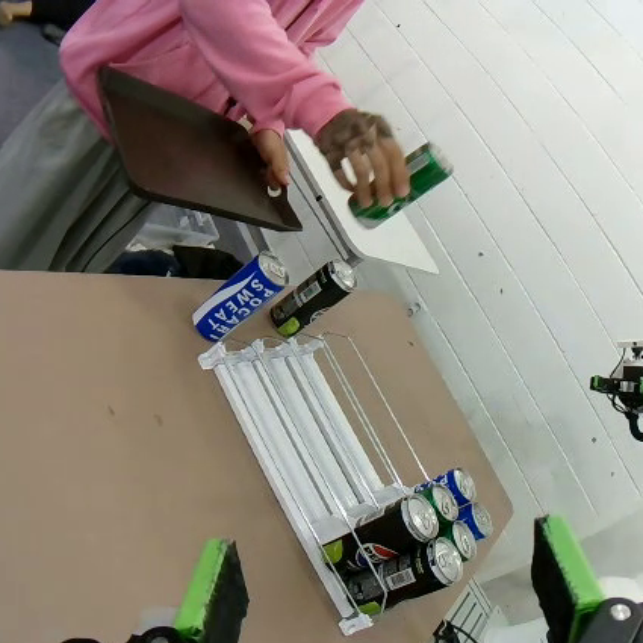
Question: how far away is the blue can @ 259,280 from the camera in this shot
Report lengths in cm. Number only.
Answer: 62.0

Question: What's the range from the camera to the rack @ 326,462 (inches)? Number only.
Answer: 28.7

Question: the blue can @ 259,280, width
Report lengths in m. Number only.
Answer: 0.049

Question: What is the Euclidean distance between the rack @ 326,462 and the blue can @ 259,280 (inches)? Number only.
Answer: 10.3

